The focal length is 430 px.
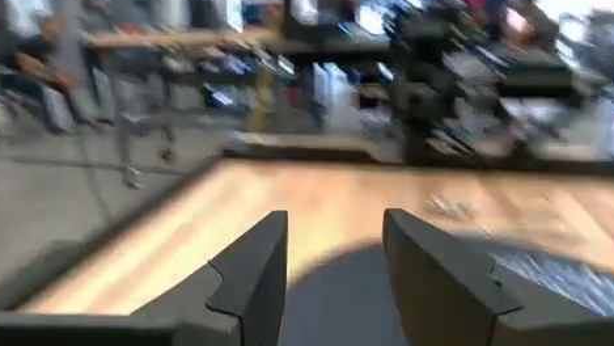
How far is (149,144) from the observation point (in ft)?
11.32

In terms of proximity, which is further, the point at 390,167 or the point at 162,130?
the point at 162,130

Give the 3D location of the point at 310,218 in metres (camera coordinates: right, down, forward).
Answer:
(0.005, 0.063, 0.597)

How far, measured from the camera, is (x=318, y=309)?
0.37m

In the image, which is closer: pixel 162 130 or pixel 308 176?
pixel 308 176

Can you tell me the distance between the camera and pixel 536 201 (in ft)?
2.11

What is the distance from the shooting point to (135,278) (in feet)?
1.45

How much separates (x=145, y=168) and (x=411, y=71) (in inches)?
108.06

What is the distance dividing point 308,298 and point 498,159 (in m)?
0.55

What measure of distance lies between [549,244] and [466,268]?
531mm

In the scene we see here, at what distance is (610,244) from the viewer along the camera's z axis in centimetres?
52.2

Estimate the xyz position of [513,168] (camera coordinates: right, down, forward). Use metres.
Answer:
(0.376, -0.009, 0.774)

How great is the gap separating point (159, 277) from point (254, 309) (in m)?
0.42

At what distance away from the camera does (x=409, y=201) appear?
0.65 metres

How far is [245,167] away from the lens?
0.79 metres

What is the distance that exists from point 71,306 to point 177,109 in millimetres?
3065

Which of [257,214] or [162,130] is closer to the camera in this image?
[257,214]

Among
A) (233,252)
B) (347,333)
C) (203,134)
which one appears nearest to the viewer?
(233,252)

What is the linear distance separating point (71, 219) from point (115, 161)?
965mm

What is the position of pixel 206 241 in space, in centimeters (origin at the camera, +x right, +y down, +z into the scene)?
(-12.5, 8.5, 52.7)

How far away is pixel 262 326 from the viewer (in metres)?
0.07

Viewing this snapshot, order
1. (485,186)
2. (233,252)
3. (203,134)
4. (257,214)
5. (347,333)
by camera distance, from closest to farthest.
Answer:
(233,252) < (347,333) < (257,214) < (485,186) < (203,134)

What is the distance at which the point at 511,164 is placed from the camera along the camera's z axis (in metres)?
0.78
